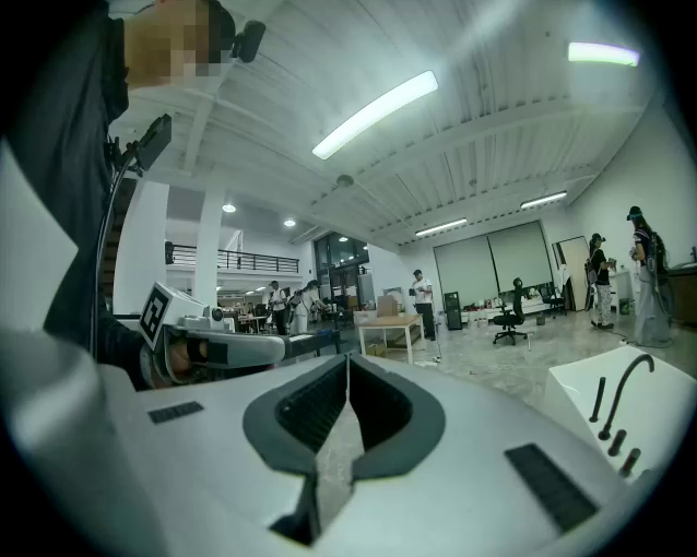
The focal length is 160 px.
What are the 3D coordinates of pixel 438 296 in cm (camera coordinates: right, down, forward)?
(271.8, 54.9, 462.0)

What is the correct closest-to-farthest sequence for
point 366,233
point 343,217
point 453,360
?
1. point 453,360
2. point 343,217
3. point 366,233

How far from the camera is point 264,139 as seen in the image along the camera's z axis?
132.4 centimetres

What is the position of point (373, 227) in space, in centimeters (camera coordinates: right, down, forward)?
(61.6, -127.4, 401.2)

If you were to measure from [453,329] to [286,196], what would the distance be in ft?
16.291

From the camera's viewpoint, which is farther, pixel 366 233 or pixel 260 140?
pixel 366 233

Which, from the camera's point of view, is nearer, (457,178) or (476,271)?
(457,178)

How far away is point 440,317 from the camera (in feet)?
14.506

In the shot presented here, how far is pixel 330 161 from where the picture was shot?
71.72 inches

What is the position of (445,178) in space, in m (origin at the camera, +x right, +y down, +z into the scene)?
(1.598, -1.648, 2.253)

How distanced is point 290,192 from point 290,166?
0.523m

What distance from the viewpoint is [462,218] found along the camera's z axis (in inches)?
120.37

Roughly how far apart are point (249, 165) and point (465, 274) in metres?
5.469

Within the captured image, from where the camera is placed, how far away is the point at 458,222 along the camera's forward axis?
313.1 cm

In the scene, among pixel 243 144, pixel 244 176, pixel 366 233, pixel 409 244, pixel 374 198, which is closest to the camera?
pixel 243 144

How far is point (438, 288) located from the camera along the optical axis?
4613 mm

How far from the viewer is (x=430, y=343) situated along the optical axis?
327.5cm

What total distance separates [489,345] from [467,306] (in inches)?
81.21

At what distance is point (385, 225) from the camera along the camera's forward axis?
12.933 ft

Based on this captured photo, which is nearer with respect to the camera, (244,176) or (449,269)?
(244,176)

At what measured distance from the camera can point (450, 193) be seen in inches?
105.73

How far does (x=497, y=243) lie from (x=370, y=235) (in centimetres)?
363.3

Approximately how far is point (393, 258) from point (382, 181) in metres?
3.346
